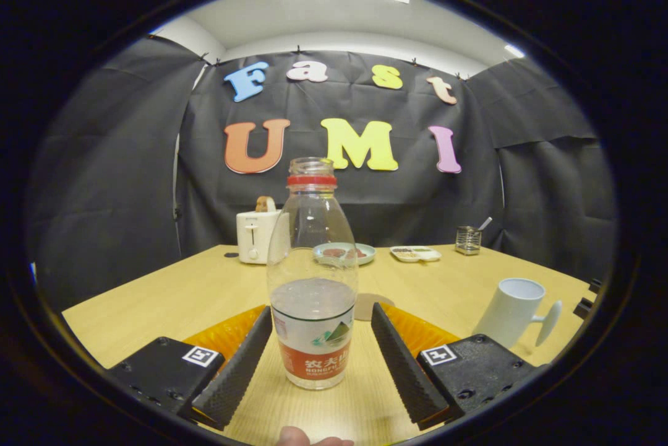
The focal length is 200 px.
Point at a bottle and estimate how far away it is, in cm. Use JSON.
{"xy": [313, 267], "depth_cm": 11.9}
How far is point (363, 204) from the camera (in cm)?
81.3
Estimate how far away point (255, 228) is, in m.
0.534
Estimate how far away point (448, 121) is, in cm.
82.5
